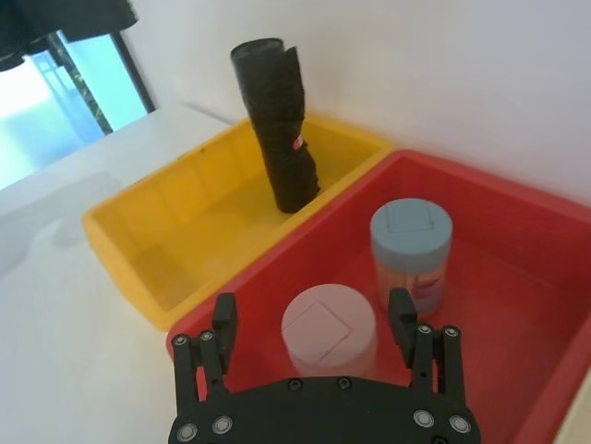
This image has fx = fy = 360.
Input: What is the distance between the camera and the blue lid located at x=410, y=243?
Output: about 0.226 m
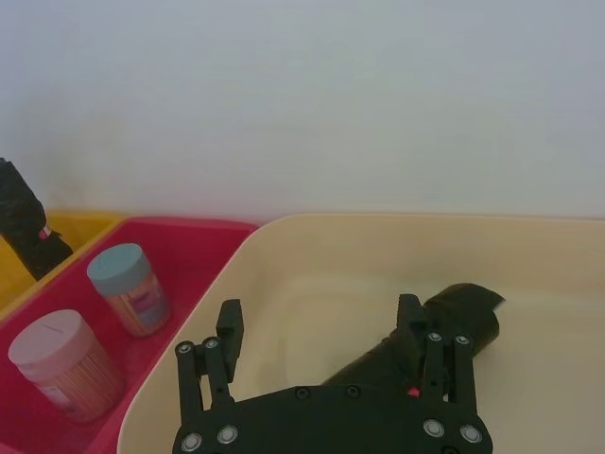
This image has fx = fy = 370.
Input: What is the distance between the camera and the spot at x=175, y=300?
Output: about 0.394 m
